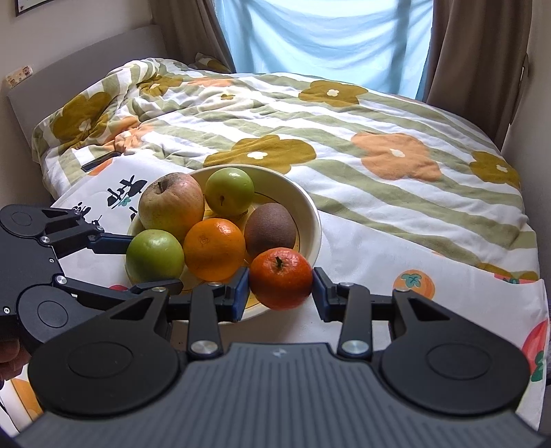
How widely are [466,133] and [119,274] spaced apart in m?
1.171

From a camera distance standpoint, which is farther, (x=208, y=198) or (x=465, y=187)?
(x=465, y=187)

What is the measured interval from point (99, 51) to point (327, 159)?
1367mm

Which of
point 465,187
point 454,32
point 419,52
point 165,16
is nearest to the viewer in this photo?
point 465,187

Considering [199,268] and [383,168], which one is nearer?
[199,268]

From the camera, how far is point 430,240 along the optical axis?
1.532ft

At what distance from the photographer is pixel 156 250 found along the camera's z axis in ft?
0.650

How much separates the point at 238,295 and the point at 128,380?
0.069 metres

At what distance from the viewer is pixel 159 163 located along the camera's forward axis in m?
0.399

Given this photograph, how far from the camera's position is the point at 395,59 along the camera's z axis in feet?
3.692

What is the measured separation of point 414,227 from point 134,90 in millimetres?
1234

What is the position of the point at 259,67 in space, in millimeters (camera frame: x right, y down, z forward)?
(-125, -943, 1474)

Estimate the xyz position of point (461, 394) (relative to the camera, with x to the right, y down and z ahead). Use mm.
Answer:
(39, 38, 33)

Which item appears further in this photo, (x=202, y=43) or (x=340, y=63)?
(x=202, y=43)

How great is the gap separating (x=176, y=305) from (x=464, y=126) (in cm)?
120.8

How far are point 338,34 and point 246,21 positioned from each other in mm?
585

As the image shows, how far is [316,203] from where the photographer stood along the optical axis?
56.4 cm

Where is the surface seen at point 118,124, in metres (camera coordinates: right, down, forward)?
(-0.661, -0.363, 0.862)

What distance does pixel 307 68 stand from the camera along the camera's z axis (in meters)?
1.363

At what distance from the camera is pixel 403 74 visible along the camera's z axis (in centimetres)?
116.3

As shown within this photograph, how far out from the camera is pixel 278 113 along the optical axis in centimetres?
91.6

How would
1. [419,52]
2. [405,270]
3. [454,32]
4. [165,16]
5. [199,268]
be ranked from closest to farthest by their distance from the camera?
[199,268]
[405,270]
[454,32]
[419,52]
[165,16]

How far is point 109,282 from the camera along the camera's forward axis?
9.32 inches
